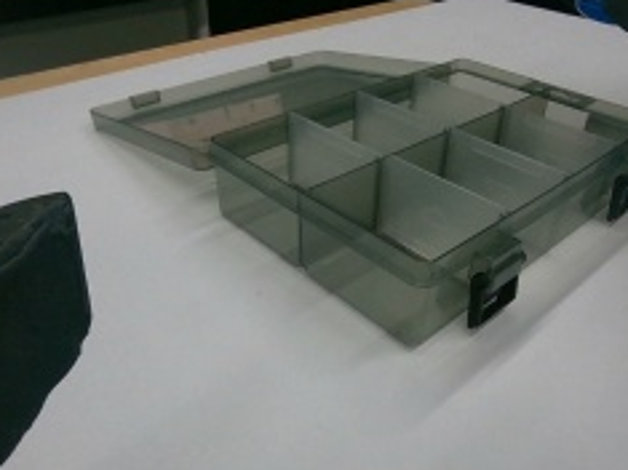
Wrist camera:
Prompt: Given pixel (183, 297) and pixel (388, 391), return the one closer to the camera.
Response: pixel (388, 391)

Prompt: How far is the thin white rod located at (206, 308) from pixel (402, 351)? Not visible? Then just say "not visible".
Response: not visible

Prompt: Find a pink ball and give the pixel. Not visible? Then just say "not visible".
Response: not visible

